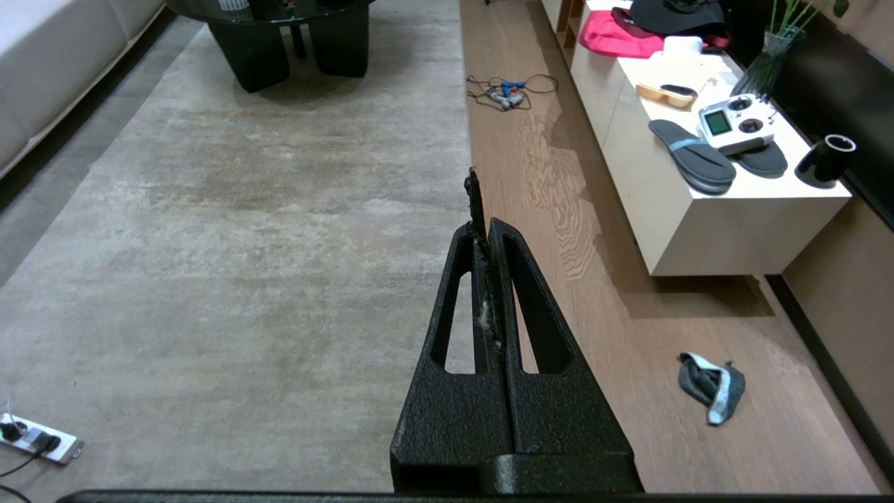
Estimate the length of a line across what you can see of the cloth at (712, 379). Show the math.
True size ≈ 12.7 cm
Endpoints: (692, 396), (732, 365)
Size in the image = √((732 - 692)² + (396 - 365)²) = 51 px
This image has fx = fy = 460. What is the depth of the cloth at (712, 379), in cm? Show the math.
Distance from the camera = focal length × true size / size in the image = 460 × 12.7 / 51 = 114.5 cm
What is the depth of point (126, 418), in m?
1.090
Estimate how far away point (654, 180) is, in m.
1.224
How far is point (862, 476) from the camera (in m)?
1.032
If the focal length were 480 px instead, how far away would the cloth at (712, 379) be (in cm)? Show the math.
Distance from the camera = focal length × true size / size in the image = 480 × 12.7 / 51 = 119.5 cm
